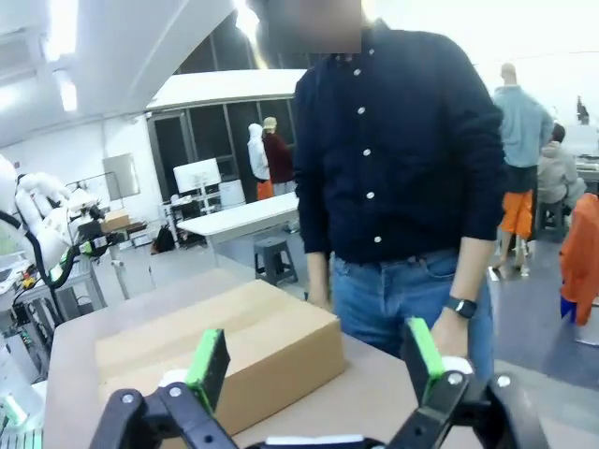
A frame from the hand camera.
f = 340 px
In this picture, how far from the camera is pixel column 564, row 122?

263 centimeters

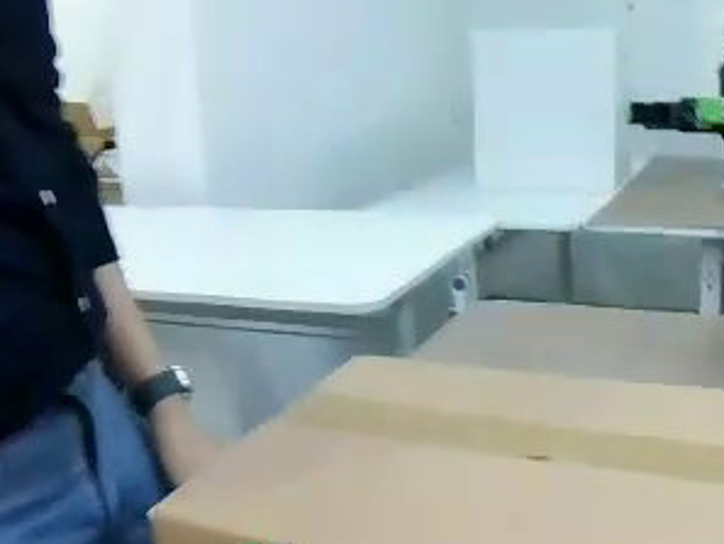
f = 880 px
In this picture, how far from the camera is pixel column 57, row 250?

65 centimeters

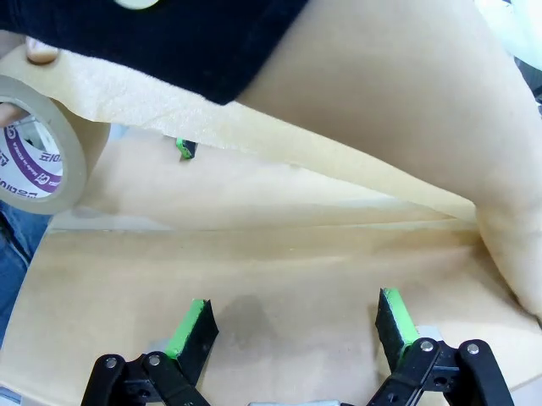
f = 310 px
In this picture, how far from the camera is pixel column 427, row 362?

8 centimeters

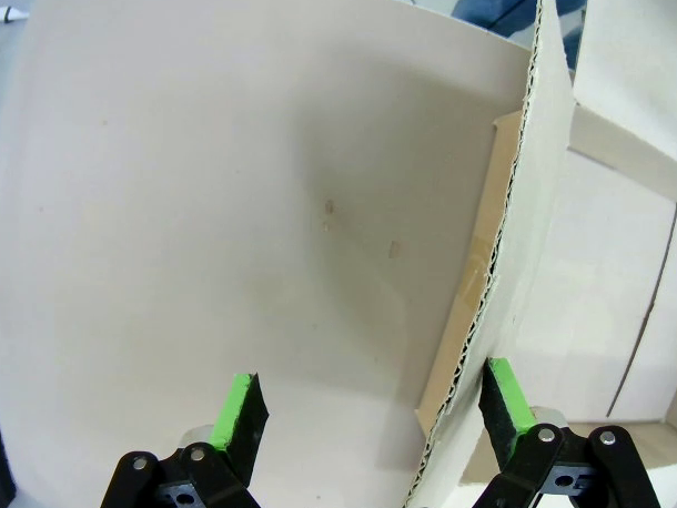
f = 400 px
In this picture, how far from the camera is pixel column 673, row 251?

32 centimeters

